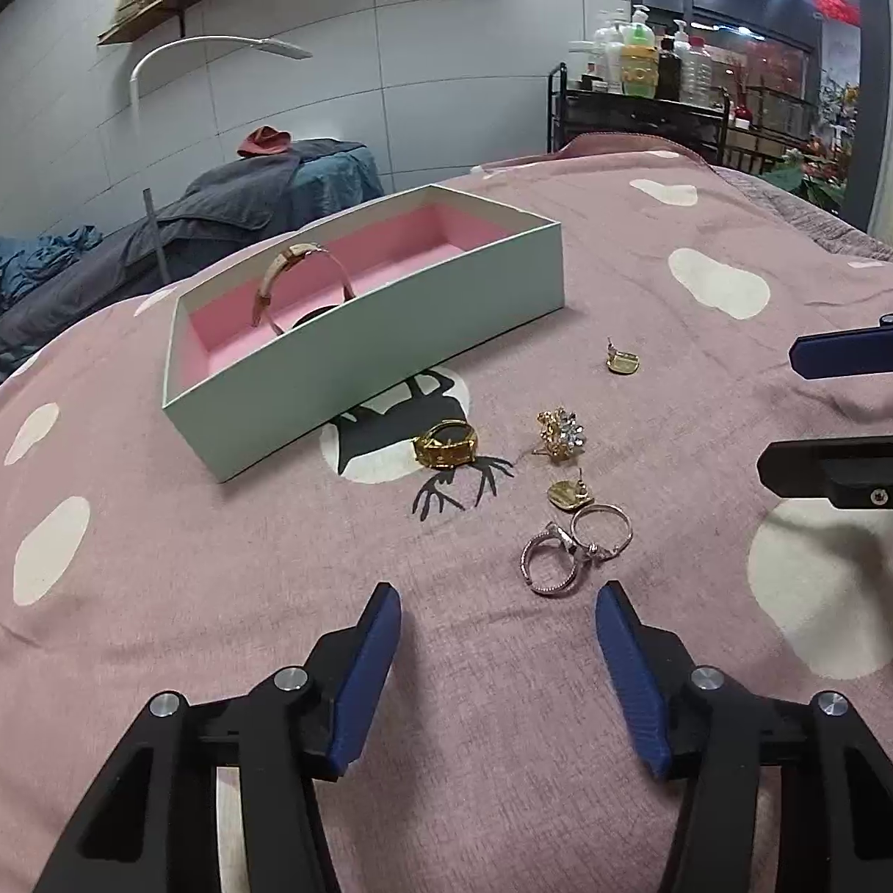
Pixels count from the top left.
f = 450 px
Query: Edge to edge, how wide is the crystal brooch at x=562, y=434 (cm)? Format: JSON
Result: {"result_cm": 1.7}
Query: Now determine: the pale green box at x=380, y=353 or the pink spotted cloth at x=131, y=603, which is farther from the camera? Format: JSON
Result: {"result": "pale green box"}
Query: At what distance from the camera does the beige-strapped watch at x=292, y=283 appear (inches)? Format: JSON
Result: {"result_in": 10.6}
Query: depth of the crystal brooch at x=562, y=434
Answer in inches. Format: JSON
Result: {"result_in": 6.2}
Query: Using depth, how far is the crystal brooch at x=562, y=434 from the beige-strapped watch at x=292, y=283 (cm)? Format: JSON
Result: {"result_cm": 22.9}
